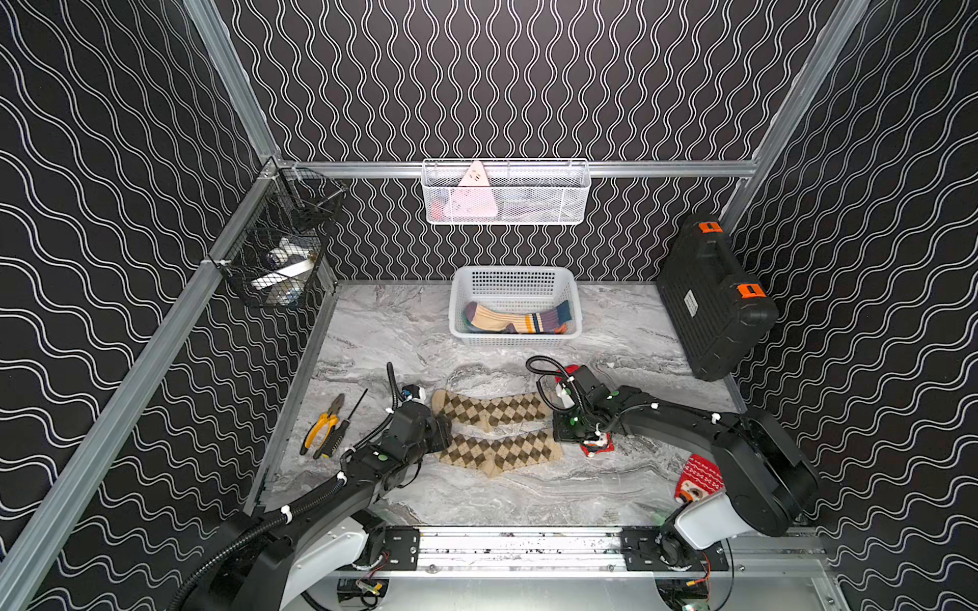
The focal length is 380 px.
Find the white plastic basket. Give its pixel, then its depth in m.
(496, 306), 1.158 m
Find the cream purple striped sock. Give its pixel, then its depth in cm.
(476, 316), 110.4 cm
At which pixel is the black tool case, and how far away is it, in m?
(706, 303), 0.935 m
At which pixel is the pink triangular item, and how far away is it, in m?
(474, 197), 0.878 m
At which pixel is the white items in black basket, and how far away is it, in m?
(285, 280), 0.744 m
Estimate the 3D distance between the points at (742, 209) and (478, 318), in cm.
77.3
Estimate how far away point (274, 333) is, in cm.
96.8
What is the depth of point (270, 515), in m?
0.469
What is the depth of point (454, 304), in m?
1.036
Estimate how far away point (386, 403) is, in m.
0.968
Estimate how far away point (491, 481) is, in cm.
84.7
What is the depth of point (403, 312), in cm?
115.3
